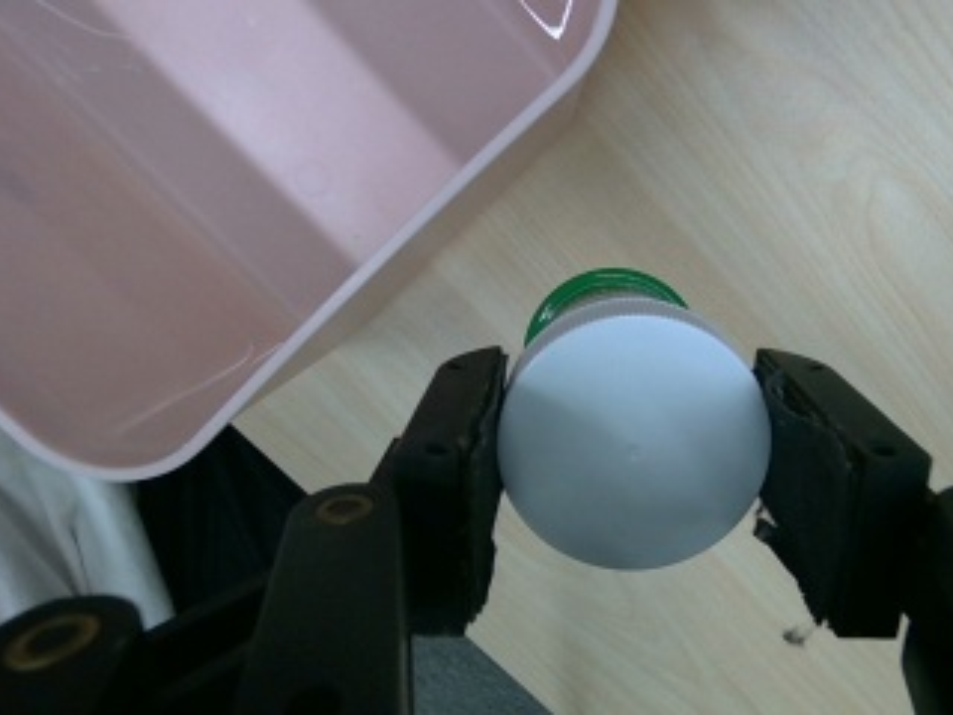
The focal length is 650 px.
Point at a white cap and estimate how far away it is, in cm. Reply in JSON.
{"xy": [635, 415], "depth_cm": 8.7}
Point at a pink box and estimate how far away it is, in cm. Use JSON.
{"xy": [206, 150], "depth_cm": 23.9}
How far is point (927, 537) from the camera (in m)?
0.07
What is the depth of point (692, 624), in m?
0.29
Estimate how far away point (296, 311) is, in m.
0.25
